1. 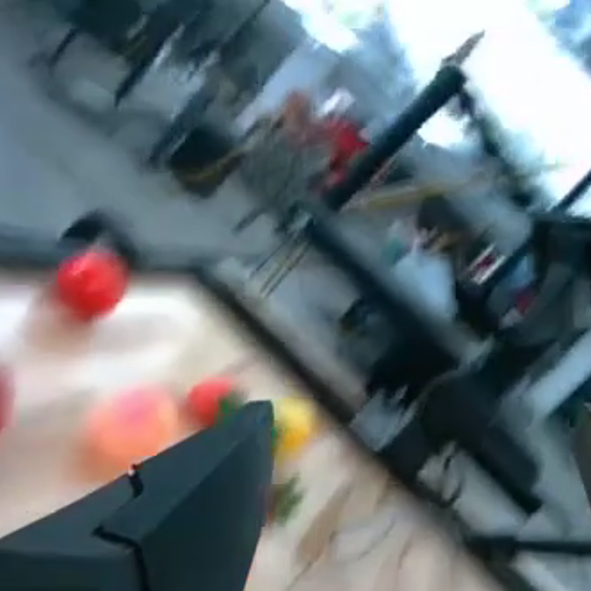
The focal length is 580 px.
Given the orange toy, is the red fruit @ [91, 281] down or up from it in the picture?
up
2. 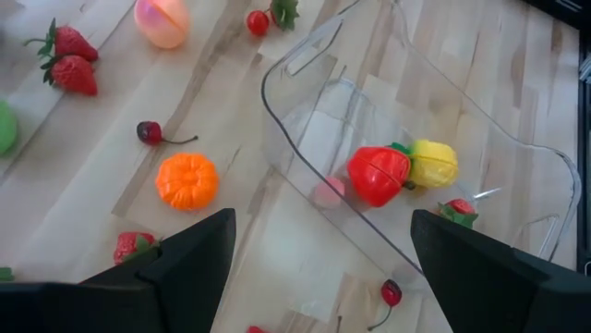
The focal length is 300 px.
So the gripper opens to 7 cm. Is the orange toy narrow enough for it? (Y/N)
Y
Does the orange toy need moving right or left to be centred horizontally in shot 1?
right
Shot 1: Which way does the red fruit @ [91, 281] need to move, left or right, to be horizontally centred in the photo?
right
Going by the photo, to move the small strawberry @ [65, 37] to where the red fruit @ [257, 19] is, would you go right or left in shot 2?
right
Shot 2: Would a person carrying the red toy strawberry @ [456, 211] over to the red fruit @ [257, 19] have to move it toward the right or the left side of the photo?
left
